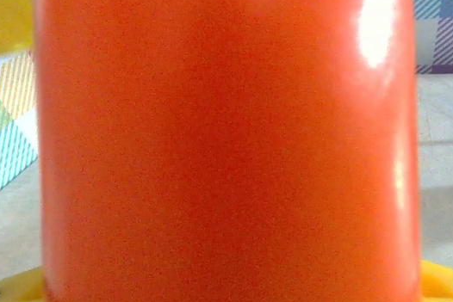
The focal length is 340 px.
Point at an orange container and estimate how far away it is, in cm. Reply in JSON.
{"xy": [226, 62], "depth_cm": 4.5}
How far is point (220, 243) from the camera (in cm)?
4.6
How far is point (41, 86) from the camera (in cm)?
5.3
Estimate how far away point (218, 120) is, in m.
0.04
